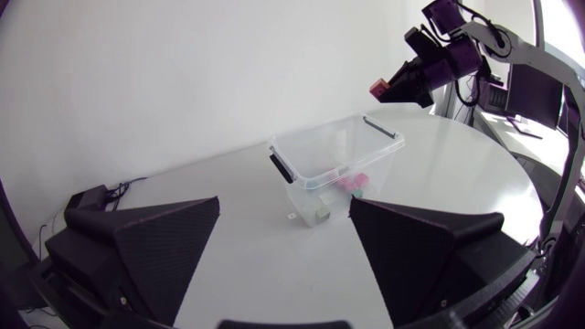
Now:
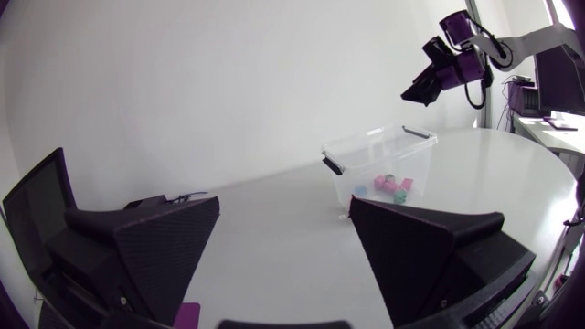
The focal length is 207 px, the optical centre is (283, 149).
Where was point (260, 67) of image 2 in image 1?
[202, 36]
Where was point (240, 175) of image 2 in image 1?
[180, 159]
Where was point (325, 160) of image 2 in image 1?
[273, 157]
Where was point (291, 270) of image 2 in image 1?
[242, 282]
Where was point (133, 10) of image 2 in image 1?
out of view
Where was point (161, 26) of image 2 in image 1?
out of view
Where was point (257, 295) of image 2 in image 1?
[212, 310]
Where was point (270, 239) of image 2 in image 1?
[216, 243]
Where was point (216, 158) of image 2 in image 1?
[153, 141]
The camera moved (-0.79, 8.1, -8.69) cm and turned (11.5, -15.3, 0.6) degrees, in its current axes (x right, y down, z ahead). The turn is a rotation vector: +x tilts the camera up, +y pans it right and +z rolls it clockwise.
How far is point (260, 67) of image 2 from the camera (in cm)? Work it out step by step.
Same point in image 1: (202, 36)
Lens distortion: too large to triangulate
Depth ≈ 75.4 cm
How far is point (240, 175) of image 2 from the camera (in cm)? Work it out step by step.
Same point in image 1: (180, 159)
Lens distortion: too large to triangulate
Depth ≈ 87.6 cm
